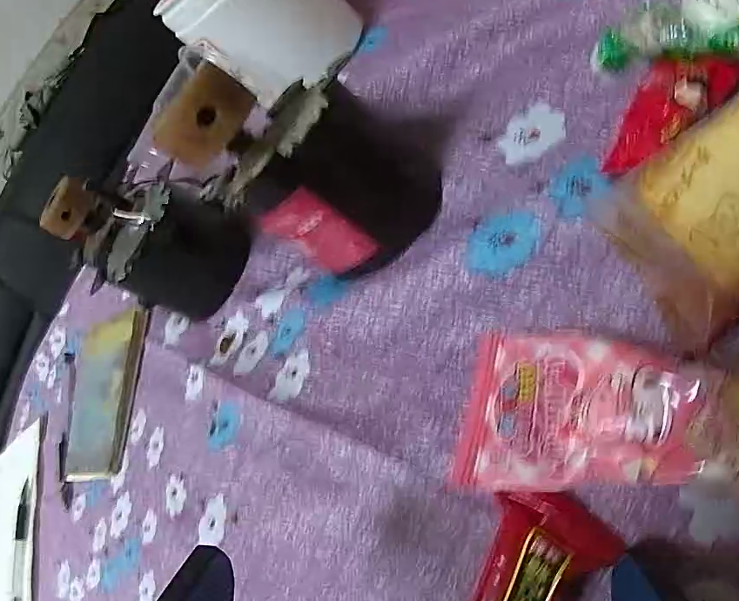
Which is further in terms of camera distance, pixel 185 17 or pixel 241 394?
pixel 185 17

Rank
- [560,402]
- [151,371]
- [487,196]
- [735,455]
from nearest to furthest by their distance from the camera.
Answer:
[735,455] < [560,402] < [487,196] < [151,371]

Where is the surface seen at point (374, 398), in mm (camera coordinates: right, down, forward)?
(2, 31, 168)

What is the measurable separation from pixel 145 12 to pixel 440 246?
1366mm

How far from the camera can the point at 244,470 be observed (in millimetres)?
194

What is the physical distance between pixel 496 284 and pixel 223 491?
132mm

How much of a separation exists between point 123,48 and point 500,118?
1.303m

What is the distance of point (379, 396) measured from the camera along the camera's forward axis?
0.548 feet

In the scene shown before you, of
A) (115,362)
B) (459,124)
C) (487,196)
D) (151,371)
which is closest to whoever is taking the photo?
(487,196)

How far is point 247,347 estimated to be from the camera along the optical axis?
9.00 inches

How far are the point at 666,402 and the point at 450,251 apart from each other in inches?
3.67

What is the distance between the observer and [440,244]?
0.180 meters

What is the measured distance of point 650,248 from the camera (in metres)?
0.106

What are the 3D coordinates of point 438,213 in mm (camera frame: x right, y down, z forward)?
(24, -31, 188)

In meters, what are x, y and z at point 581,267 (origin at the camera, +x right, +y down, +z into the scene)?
(0.060, -0.011, 0.146)

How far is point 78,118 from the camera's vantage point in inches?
44.09

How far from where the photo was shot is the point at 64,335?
1.332 feet

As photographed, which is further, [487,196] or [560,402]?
[487,196]

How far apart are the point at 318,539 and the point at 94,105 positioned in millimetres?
1308

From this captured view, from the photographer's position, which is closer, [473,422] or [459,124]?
[473,422]

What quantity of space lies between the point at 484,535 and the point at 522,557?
1.01 inches

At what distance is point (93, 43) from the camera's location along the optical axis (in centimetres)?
115.0

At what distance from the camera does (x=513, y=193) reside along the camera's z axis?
17.2cm
